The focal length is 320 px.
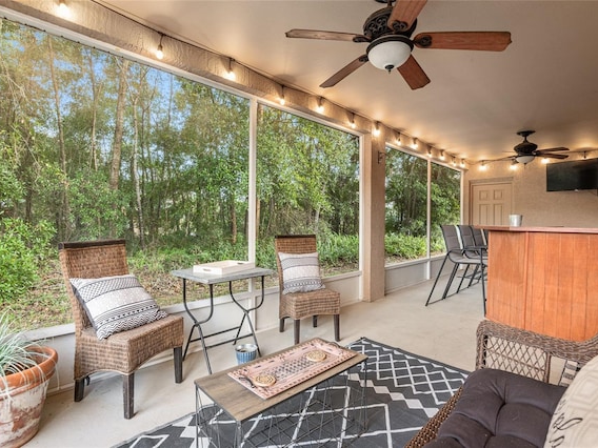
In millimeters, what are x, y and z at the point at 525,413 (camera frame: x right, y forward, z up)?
(856, 1191, -717)

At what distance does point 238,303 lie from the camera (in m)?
2.98

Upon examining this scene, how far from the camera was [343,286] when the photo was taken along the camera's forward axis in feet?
14.3

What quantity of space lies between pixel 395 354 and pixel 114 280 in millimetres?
2259

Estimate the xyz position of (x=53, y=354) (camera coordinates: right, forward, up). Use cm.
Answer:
(-142, 192, -76)

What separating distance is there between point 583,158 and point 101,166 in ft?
26.1

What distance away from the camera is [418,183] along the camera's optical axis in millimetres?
6055

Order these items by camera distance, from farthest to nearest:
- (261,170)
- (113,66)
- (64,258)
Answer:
(261,170) > (113,66) > (64,258)

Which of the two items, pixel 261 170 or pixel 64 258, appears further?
pixel 261 170

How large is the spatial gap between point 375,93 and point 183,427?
11.8 ft

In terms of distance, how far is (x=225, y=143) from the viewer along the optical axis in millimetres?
3192

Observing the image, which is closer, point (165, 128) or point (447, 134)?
point (165, 128)

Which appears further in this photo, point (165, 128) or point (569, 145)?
point (569, 145)

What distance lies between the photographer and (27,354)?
186 centimetres

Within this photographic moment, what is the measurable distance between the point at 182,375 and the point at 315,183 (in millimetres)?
2578

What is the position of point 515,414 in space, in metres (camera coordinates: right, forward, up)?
(0.82, 1.19, -0.72)

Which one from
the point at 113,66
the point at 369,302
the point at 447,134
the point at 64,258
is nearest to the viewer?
the point at 64,258

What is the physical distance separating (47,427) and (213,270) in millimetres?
1260

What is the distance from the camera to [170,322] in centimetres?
226

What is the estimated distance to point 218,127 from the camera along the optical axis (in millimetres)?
3156

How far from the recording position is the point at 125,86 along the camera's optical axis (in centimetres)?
263

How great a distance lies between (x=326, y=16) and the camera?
7.76 feet

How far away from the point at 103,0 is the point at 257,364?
2602 mm
